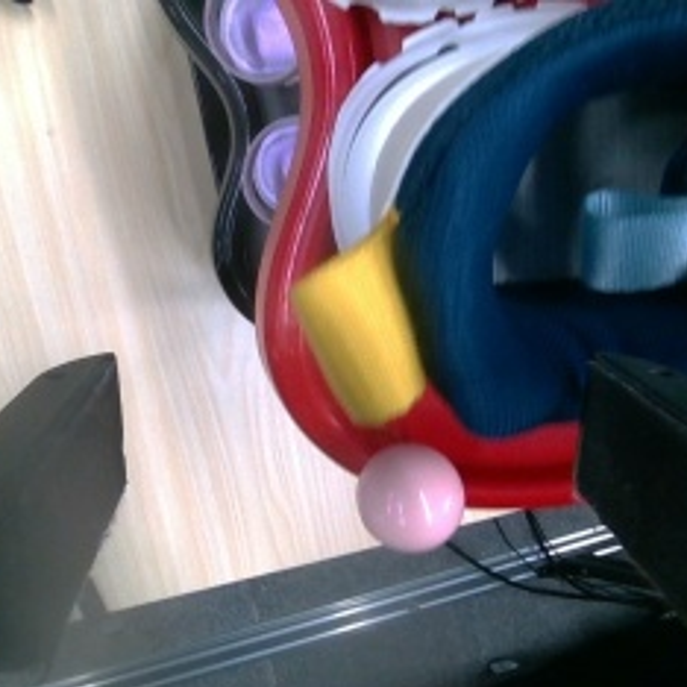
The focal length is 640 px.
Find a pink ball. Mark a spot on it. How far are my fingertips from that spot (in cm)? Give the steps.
Where the fingertips would meet: pixel (346, 388), depth ≈ 11.2 cm
Pink ball: pixel (412, 500), depth ≈ 17.7 cm
Forward = object depth − fingertip depth = 17.7 − 11.2 = 6.5 cm
Right of the fingertips ≈ 2.4 cm
Down from the fingertips ≈ 3.5 cm
Distance = √(forward² + right² + down²) = √(6.5² + 2.4² + 3.5²) = 7.8 cm
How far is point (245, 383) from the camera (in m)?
0.52
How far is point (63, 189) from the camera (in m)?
0.46
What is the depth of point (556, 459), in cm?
19.5
